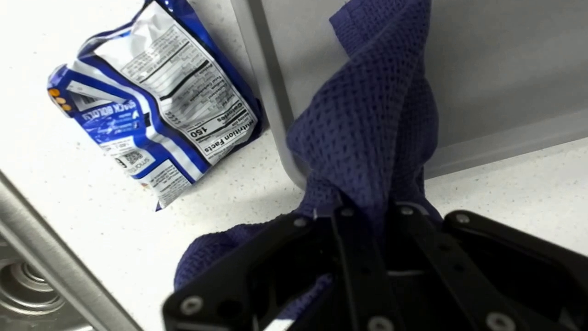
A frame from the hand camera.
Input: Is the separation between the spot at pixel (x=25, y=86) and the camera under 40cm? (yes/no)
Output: Yes.
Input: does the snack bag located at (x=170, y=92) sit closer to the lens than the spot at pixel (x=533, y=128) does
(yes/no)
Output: Yes.
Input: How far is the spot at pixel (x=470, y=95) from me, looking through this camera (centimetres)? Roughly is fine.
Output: It's roughly 30cm from the lens.
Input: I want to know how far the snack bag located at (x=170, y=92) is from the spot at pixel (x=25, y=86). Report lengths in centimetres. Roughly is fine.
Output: About 14cm.
